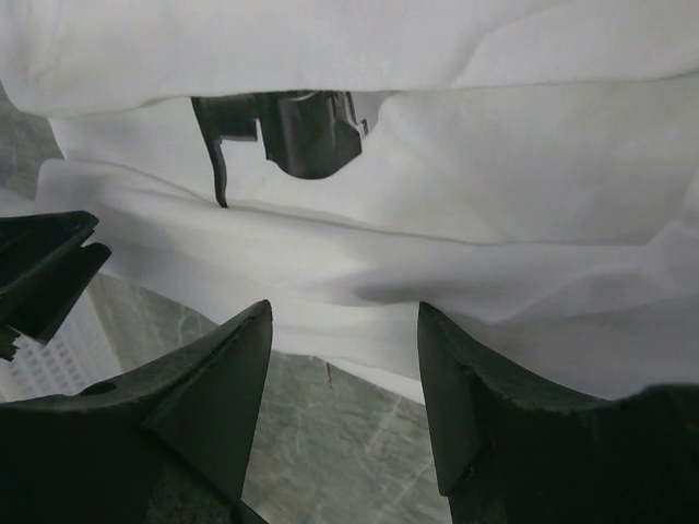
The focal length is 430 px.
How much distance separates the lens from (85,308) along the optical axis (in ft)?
1.571

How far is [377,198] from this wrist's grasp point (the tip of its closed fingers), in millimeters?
44

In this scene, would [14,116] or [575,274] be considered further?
[14,116]

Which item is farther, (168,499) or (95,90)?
(95,90)

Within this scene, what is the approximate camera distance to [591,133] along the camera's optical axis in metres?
0.106

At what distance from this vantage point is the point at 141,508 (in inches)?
2.66

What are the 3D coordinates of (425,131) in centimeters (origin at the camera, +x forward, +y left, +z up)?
(13.3, -2.1, 4.0)

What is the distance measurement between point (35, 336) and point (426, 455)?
0.893ft

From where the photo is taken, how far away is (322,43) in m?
0.143

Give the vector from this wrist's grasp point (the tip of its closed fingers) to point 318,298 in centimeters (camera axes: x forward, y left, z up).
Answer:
(4.4, 1.3, 0.1)

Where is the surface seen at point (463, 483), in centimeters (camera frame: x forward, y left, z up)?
(8.3, -2.1, -4.4)

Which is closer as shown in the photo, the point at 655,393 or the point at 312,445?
the point at 655,393

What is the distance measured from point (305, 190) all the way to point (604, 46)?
11.7 centimetres

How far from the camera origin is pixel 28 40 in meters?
0.274

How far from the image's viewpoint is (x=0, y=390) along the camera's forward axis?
1.875 ft

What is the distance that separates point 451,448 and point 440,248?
0.229 ft

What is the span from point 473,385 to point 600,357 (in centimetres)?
7.2

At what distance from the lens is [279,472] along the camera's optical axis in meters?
0.341

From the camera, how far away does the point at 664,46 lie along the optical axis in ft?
0.297

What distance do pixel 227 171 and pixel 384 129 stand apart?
0.325ft

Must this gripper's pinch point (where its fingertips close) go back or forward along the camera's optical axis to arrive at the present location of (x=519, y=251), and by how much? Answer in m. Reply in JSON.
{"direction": "back", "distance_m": 0.019}

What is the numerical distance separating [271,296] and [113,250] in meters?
0.201

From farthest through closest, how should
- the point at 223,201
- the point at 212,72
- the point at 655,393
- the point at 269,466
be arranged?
the point at 269,466 > the point at 223,201 > the point at 212,72 > the point at 655,393

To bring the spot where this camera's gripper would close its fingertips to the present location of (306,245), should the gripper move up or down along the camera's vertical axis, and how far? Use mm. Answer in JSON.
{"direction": "up", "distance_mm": 25}

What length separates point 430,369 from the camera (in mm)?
120

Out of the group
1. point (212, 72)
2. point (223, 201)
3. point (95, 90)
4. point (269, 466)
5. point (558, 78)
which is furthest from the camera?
point (269, 466)

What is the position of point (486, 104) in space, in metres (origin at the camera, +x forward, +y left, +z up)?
(0.119, -0.036, 0.043)
